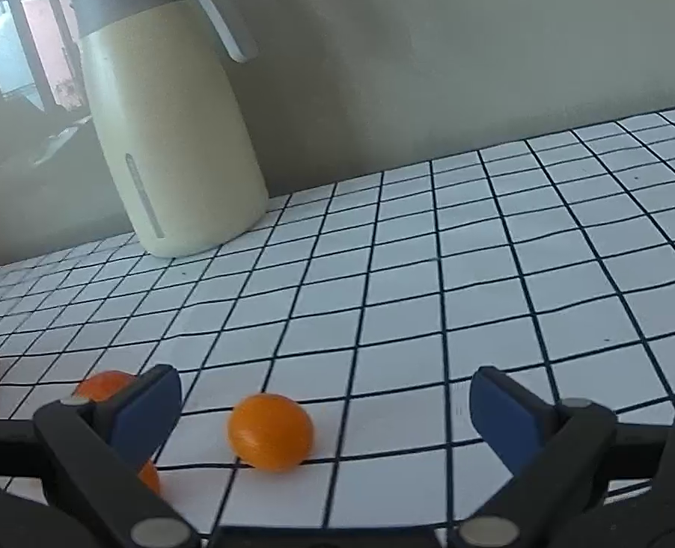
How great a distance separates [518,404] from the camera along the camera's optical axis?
0.344 feet

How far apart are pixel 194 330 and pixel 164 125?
180mm

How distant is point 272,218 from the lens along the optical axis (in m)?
0.505

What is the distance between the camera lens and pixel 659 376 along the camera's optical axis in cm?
20.3

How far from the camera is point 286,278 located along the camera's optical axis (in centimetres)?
39.1

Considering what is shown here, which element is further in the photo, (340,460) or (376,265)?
(376,265)

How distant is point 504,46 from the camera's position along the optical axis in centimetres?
48.7

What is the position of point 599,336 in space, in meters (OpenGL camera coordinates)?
(0.122, -0.030, -0.239)

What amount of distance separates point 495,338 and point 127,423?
200 millimetres

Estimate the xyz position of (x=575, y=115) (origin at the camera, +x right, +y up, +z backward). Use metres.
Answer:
(0.238, 0.155, -0.505)

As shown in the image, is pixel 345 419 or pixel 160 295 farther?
pixel 160 295

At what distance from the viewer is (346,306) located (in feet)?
1.096

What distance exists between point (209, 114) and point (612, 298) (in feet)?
1.125

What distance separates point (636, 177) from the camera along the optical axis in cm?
36.4

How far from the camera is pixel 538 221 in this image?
353mm

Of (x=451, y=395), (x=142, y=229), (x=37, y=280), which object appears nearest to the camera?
(x=451, y=395)

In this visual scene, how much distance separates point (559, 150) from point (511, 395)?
39.4 centimetres

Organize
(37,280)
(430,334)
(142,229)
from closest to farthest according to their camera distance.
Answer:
1. (430,334)
2. (142,229)
3. (37,280)

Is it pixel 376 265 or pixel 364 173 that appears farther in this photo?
pixel 364 173

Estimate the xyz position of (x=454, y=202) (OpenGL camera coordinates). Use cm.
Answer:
(8.9, 5.4, -41.9)

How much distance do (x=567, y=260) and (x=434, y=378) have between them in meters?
0.115

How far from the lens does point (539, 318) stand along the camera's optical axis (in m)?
0.266

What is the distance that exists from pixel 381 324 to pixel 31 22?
1.793 feet
